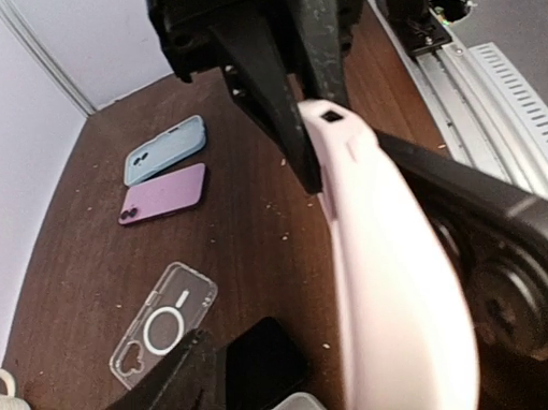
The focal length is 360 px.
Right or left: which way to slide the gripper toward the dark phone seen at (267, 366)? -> Left
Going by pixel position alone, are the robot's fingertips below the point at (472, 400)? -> No
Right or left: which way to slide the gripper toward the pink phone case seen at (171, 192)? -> Left
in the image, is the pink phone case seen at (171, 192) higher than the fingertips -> Yes
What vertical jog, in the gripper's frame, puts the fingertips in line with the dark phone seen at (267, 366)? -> 18.6cm down
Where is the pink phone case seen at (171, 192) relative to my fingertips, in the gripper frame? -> 18.4cm left, 14.1cm down, 34.4cm forward
